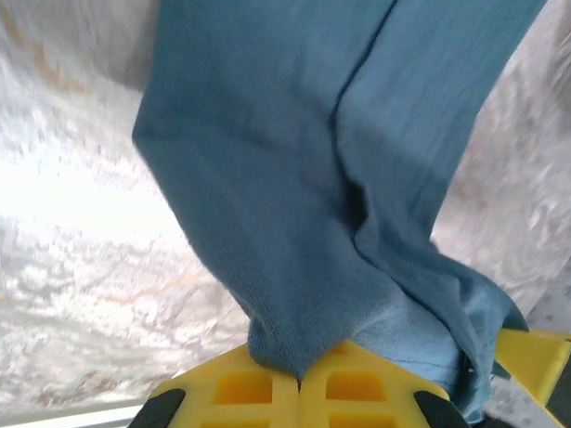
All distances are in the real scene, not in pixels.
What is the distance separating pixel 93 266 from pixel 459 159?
246 millimetres

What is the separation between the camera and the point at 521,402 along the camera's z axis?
0.618 m

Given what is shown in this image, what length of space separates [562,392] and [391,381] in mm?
171

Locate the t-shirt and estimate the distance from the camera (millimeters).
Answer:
(296, 178), 182 millimeters

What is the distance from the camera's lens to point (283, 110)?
6.87 inches

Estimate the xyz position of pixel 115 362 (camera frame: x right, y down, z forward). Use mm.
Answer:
(-92, 81, 197)

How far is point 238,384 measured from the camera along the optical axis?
0.233 ft

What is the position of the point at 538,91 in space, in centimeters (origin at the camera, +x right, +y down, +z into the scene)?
(20.4, -9.9, 28.8)

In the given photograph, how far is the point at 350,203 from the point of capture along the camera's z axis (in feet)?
0.684

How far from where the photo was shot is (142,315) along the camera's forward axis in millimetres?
192

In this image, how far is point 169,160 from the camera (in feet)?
0.427

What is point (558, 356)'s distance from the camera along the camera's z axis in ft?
0.585

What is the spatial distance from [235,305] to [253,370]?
0.158 metres

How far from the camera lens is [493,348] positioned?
0.201 m

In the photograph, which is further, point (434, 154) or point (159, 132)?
point (434, 154)

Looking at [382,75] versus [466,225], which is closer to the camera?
[382,75]

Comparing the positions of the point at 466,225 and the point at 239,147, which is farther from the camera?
the point at 466,225
